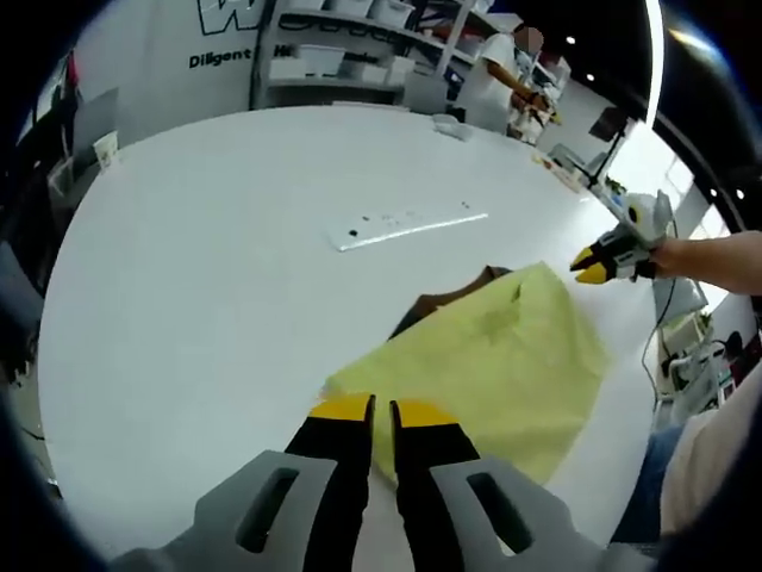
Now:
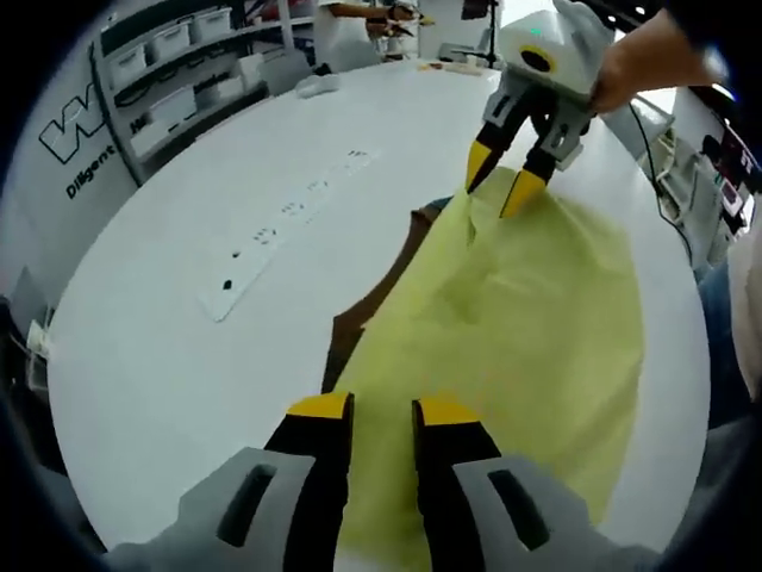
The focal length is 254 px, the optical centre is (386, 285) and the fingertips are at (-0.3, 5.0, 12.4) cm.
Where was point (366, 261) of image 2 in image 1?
[450, 276]
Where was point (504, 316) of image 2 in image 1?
[512, 350]
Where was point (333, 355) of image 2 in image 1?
[412, 315]
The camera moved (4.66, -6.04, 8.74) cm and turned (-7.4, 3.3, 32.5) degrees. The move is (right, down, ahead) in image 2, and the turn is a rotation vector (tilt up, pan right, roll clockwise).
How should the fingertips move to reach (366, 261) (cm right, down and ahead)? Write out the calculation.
Match in image 1: (450, 276)
Lens distortion: small
With the camera's turn undone = (450, 276) rotated by (7.4, -3.3, -32.5) degrees = (413, 215)
Shift in x = 413 - 366 = 47 px
Pixels from centre = 413 - 386 = 27 px
Depth = (focal length * move right - pixels from centre * move ahead) / shift = (254 * 4.66 - 27 * 8.74) / 47 = (1183.64 - 235.98) / 47 = 947.66 / 47 = 20.2 cm
Right of the camera = (x - centre x) * depth / focal length = (366 - 386) * 20.2 / 254 = -1.6 cm
Down from the camera = (y - centre y) * depth / focal length = (261 - 285) * 20.2 / 254 = -1.9 cm
From the fingertips = (right, down, depth) - fingertips = (-1.6, -1.9, 20.2) - (-0.3, 5.0, 12.4) = (-1.3, -6.9, 7.8) cm
Would the fingertips close on that exact spot? no
